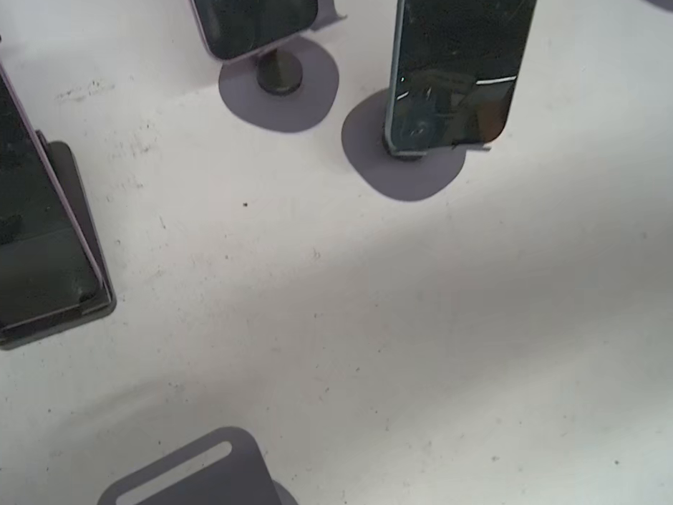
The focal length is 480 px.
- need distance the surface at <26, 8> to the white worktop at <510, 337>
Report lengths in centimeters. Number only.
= 40.2
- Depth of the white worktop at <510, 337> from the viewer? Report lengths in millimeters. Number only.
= 312
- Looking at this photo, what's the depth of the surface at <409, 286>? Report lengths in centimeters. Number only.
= 31.5
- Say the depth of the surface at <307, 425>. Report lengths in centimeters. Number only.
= 26.5
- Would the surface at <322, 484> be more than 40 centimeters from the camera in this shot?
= No.
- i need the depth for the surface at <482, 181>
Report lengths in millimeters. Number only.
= 361
